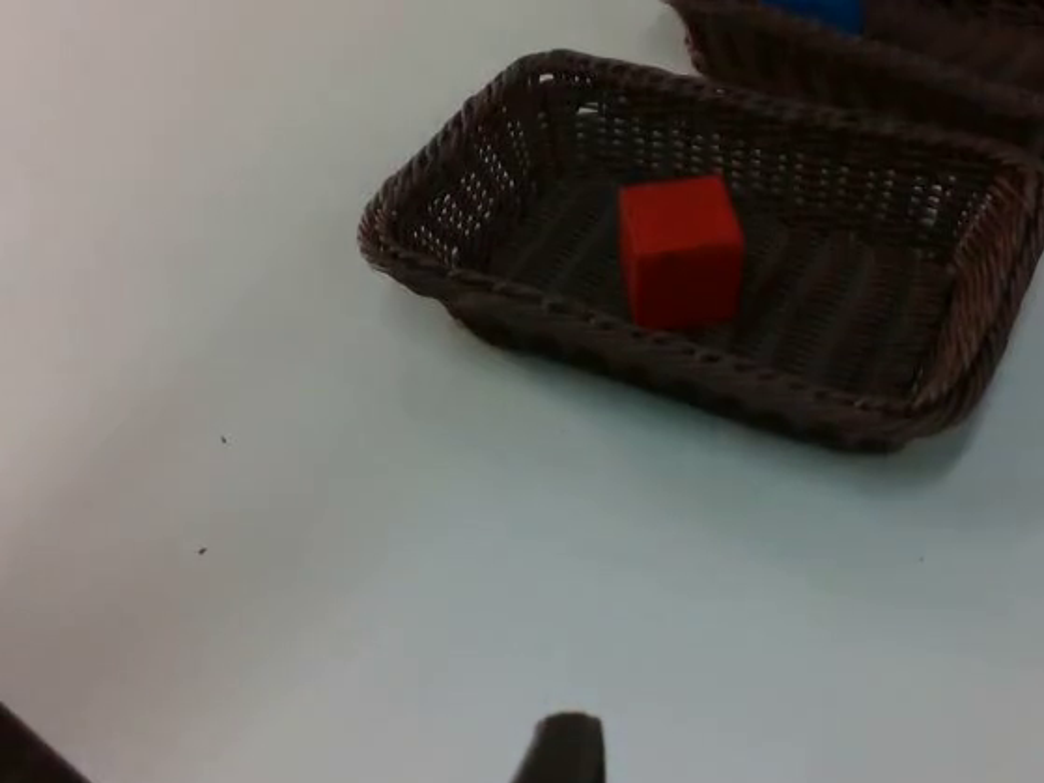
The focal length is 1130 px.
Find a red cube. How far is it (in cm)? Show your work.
Location: (682, 234)
Edge pixels: (674, 182), (690, 325)
Span in the image = sqrt((690 - 674)^2 + (325 - 182)^2) = 144 px
Physical span: about 6.6 cm
Distance = focal length * physical span / span in the image = 1130 * 6.6 / 144 = 51.8 cm
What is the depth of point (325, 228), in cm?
63.3
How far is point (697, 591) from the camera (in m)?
0.462
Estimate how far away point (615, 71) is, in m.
0.607
